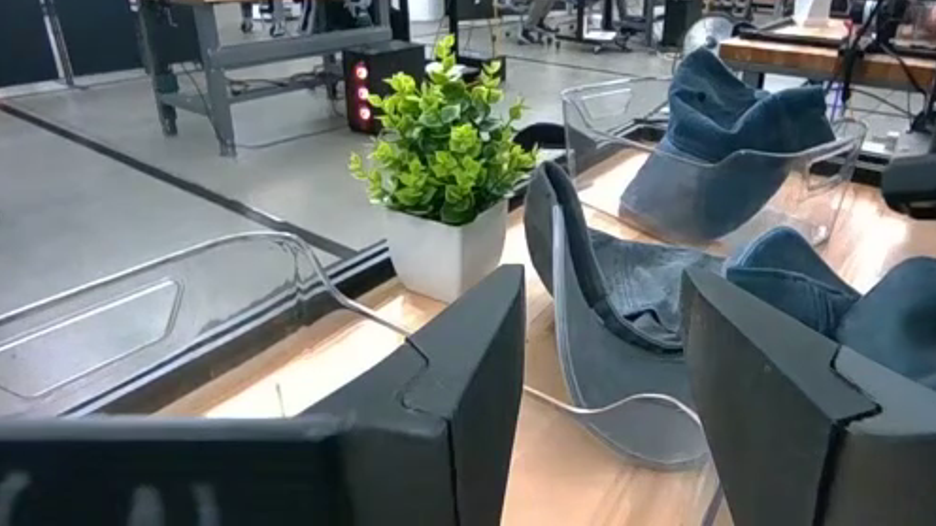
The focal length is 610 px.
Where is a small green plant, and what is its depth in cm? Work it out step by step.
Location: (444, 166)
Edges: (370, 195), (503, 95)
Apparent size = √((503 − 370)² + (195 − 95)²) = 166 px
True size ≈ 11.6 cm
Depth = focal length × true size ÷ apparent size = 610 × 11.6 ÷ 166 = 42.6 cm
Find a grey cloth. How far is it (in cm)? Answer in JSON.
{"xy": [708, 180], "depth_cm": 53.4}
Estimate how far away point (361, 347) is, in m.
0.399
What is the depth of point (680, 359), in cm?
37.8
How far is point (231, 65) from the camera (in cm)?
315.4
